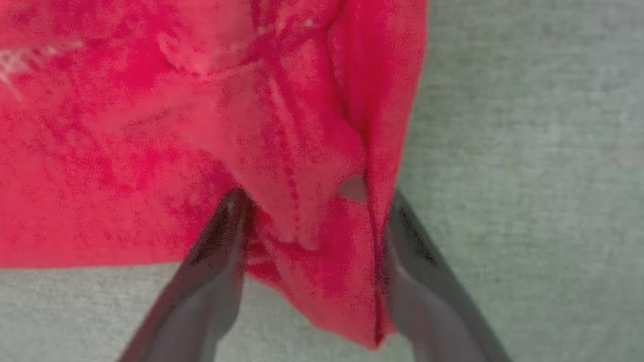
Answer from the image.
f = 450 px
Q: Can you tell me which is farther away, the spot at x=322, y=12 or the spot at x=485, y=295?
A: the spot at x=485, y=295
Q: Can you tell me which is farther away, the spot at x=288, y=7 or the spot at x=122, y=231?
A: the spot at x=122, y=231
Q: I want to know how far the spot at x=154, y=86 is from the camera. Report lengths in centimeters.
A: 9.0 cm
